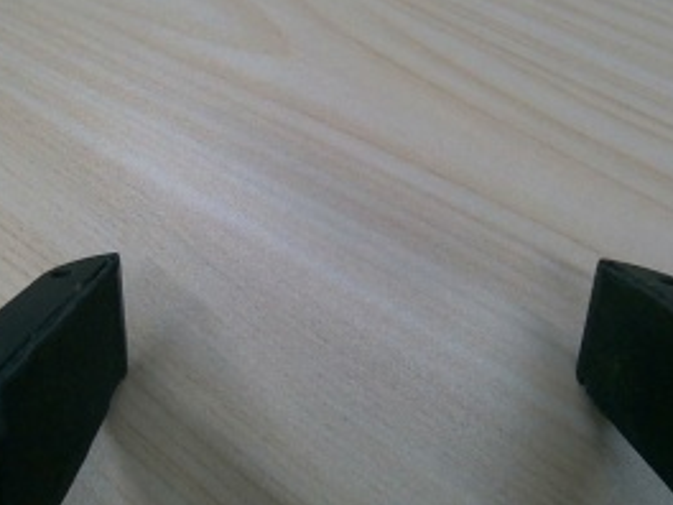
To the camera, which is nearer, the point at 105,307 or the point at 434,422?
the point at 105,307

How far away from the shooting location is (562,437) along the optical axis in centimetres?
10.0

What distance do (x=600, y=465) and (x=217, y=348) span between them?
70 millimetres

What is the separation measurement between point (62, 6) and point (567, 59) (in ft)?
0.44

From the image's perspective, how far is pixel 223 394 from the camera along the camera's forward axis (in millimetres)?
100

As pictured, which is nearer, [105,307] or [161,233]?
[105,307]

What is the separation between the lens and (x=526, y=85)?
13.8 cm

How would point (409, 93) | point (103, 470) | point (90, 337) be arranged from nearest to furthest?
point (90, 337)
point (103, 470)
point (409, 93)

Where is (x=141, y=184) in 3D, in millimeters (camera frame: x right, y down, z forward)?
(-43, -15, 119)

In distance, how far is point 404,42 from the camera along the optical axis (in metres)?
0.14

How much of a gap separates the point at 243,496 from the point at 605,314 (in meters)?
0.06

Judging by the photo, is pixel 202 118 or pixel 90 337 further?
pixel 202 118

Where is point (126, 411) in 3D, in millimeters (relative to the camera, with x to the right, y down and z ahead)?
(-38, 29, 97)

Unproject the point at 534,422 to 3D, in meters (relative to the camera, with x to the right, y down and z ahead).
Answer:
(0.035, 0.030, 0.101)

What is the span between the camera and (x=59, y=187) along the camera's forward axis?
0.12m

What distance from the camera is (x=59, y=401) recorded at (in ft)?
0.20

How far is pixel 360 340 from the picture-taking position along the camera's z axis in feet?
0.35

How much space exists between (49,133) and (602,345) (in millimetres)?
121

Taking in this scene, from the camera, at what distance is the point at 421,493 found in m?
0.09

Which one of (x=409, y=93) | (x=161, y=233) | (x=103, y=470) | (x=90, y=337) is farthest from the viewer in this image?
(x=409, y=93)

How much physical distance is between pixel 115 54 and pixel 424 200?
86 millimetres

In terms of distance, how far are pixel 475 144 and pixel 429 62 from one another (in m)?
0.03

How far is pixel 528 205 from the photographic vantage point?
4.79 inches
